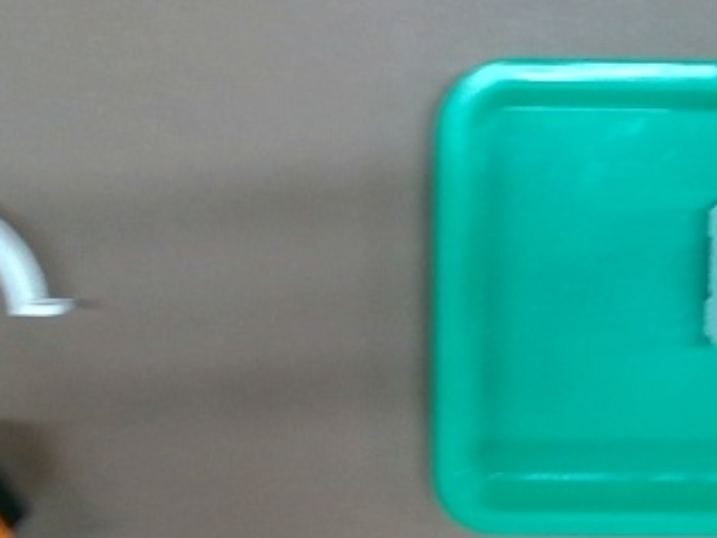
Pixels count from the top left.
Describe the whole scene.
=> A shiny green tray with rounded corners sits on a plain grey-brown surface, running off the right side of the view, with part of a whitish object inside it. On the left edge is a curved white object, and a bit of something black and orange shows in the bottom left corner. The space between them is empty apart from some soft shadows.
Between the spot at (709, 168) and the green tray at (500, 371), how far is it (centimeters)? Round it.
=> 16 cm
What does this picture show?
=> It shows part of a green tray on a grey-brown surface, with a curved white object at the left edge.
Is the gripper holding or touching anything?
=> No gripper can be clearly made out, and nothing is seen being held.
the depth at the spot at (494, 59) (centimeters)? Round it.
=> 47 cm
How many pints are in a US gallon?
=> Eight pints
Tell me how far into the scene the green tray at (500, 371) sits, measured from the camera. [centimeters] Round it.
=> 50 cm
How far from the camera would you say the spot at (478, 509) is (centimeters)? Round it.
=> 49 cm
